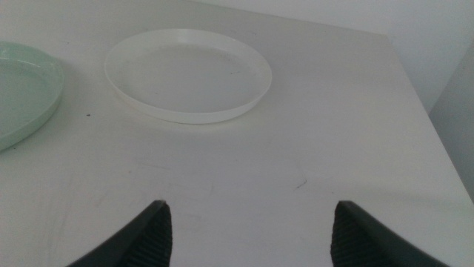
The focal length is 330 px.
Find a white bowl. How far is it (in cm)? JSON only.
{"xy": [188, 70], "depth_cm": 41.3}
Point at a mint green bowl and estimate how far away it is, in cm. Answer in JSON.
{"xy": [18, 88], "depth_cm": 34.4}
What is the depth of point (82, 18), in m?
0.48
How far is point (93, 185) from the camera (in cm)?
27.2
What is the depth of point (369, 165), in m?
0.33
